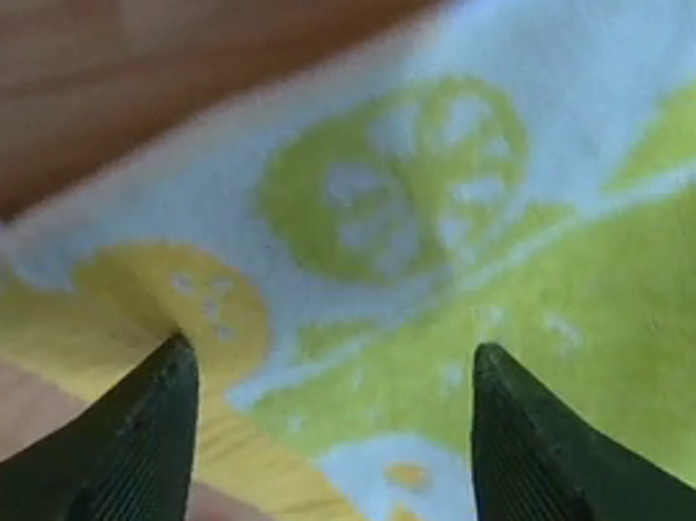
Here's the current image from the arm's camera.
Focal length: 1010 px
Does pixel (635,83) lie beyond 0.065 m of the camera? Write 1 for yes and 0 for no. 1
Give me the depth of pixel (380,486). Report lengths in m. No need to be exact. It's roughly 0.20 m from the lens.
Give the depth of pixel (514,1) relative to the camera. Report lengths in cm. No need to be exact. Roughly 11 cm.
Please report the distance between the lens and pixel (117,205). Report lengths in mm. About 125 mm.
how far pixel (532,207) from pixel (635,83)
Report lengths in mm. My estimate is 23 mm.
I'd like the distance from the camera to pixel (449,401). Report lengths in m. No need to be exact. It's about 0.18 m away.
